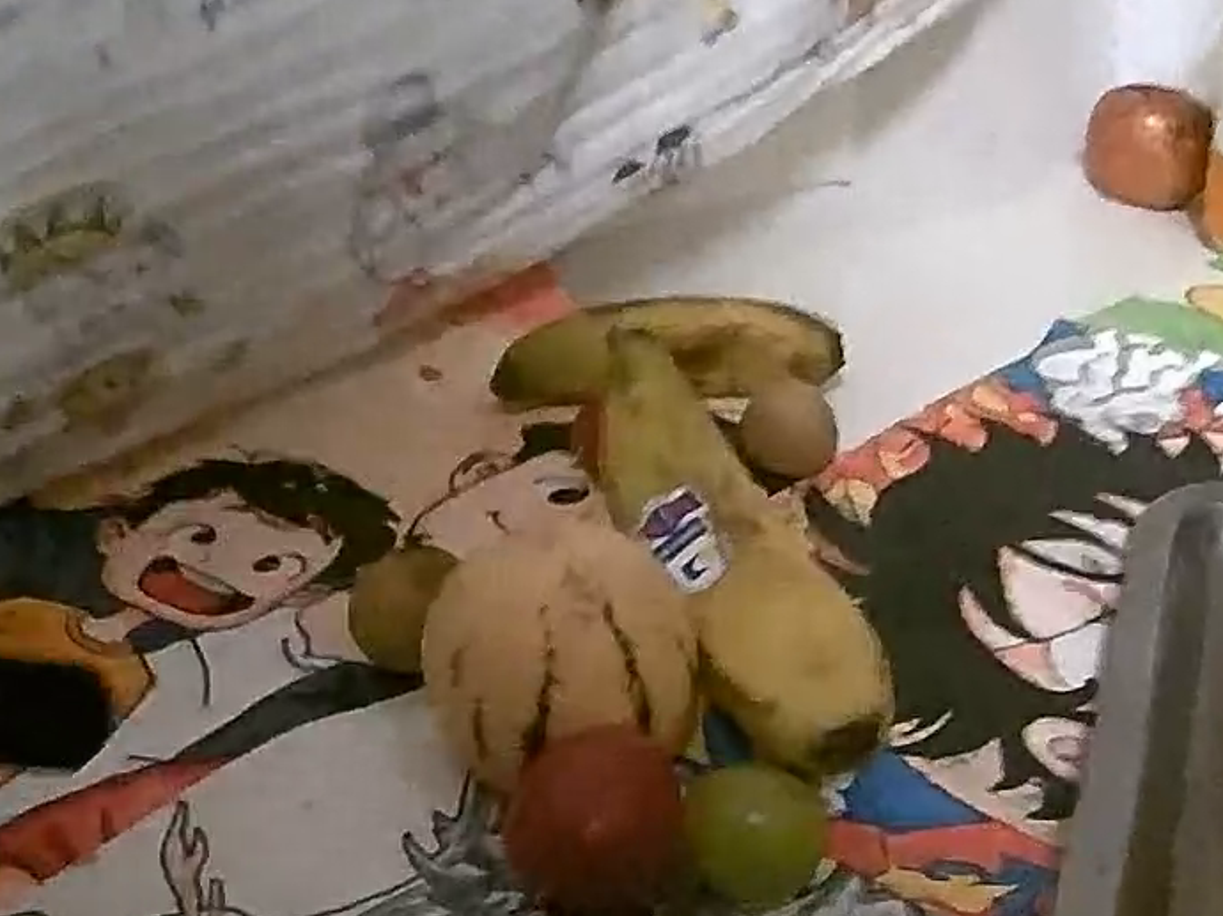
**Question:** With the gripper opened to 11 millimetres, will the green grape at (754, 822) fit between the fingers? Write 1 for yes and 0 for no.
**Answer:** 0

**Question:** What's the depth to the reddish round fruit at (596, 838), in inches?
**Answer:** 8.6 inches

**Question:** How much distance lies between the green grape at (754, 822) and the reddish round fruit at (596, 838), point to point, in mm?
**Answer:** 28 millimetres

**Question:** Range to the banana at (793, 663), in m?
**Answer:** 0.244 metres

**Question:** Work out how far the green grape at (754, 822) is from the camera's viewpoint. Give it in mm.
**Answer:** 226 millimetres

